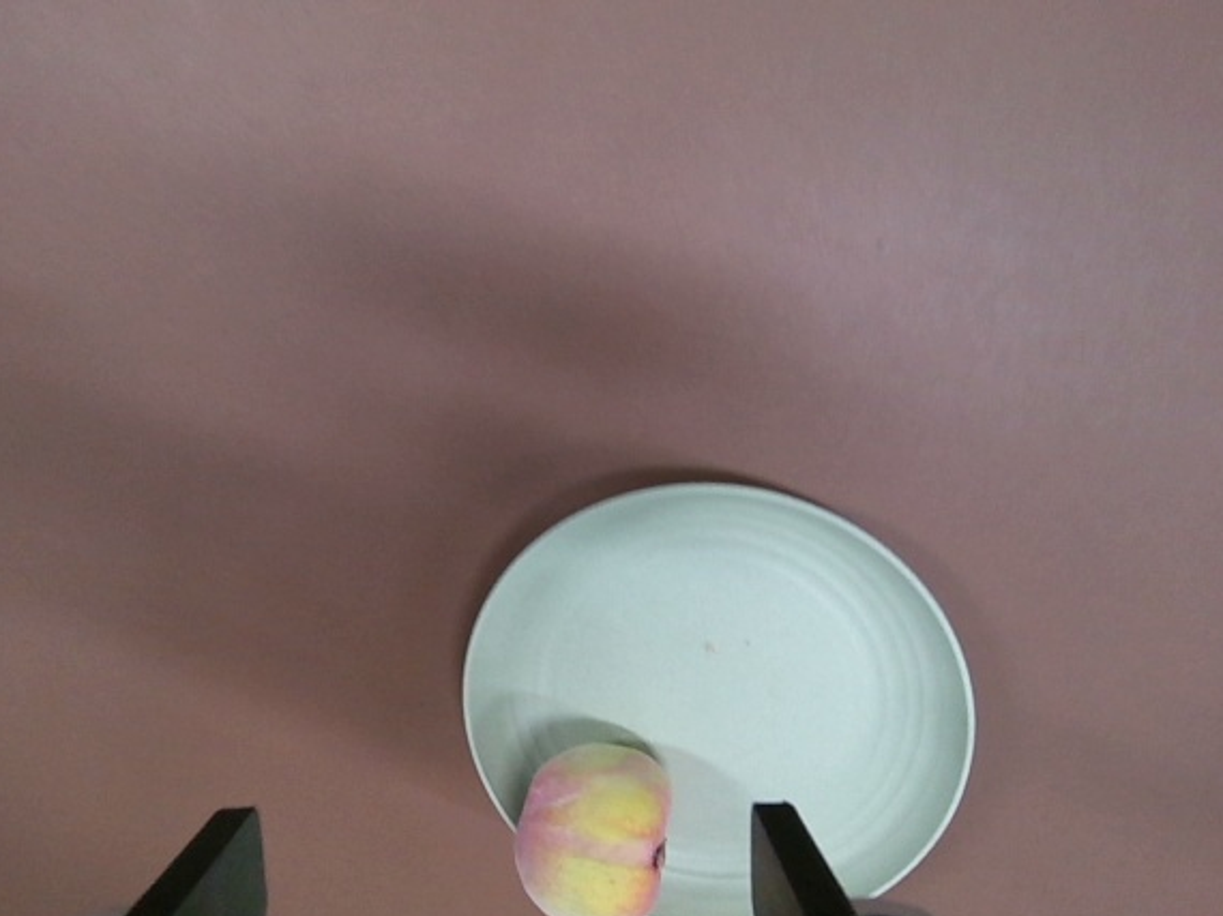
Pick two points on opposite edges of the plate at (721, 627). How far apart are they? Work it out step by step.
Physical span: about 22.1 cm
Opposite edges: (515, 561), (931, 846)
Apparent span = sqrt((931 - 515)^2 + (846 - 561)^2) = 504 px
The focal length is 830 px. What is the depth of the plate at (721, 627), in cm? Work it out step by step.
Distance from the camera = focal length * physical span / apparent span = 830 * 22.1 / 504 = 36.4 cm
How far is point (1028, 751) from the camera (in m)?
0.362
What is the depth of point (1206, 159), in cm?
29.1
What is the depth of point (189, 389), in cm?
40.4
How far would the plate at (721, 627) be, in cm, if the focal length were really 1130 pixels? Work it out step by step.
Distance from the camera = focal length * physical span / apparent span = 1130 * 22.1 / 504 = 49.5 cm
